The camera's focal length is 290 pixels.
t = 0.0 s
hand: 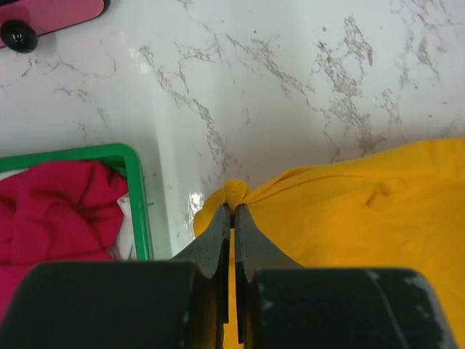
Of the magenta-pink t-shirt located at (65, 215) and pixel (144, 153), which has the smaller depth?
magenta-pink t-shirt located at (65, 215)
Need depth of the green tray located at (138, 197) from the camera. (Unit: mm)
262
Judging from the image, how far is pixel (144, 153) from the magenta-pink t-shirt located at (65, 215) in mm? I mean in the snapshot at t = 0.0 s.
103
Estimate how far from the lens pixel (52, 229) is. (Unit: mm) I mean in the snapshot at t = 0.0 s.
258
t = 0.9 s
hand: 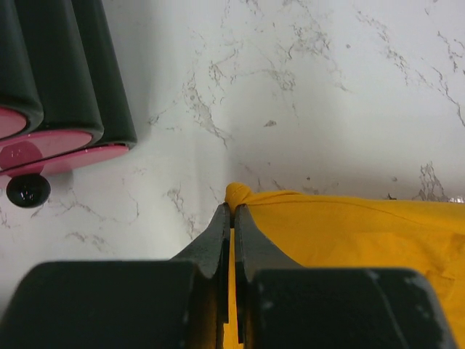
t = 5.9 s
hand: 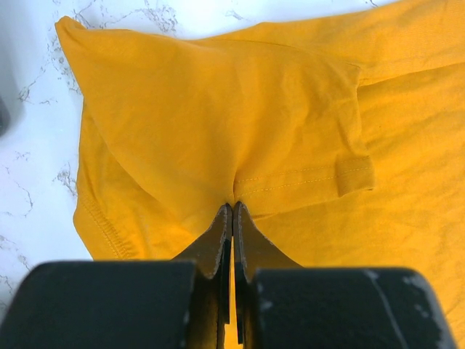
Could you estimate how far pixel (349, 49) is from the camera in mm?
190
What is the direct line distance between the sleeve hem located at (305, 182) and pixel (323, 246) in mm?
59
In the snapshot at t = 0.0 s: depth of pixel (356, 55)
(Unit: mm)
326
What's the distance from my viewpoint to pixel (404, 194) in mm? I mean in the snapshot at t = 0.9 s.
262
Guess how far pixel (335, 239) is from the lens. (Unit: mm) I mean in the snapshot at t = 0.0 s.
286
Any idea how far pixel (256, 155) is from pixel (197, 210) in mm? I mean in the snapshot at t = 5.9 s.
52
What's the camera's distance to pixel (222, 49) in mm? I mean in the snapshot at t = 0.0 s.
323
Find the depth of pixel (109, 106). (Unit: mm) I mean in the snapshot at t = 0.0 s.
322
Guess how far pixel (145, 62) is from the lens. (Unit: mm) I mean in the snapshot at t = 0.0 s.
322
